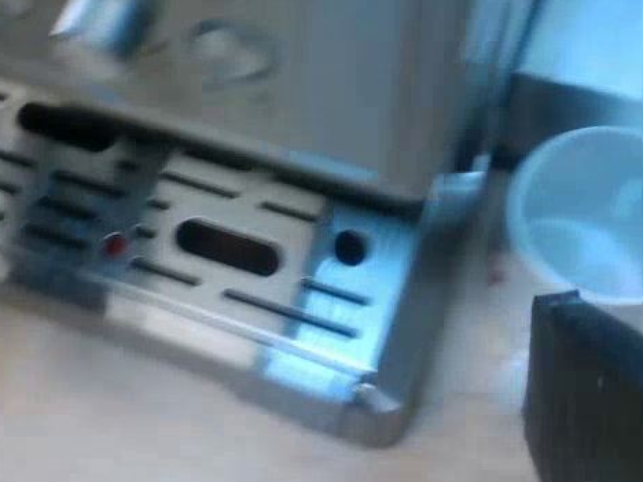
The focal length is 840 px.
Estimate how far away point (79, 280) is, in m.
0.412
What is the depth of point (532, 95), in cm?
41.4
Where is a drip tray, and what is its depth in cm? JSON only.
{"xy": [238, 256], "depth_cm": 40.8}
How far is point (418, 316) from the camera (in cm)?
39.2
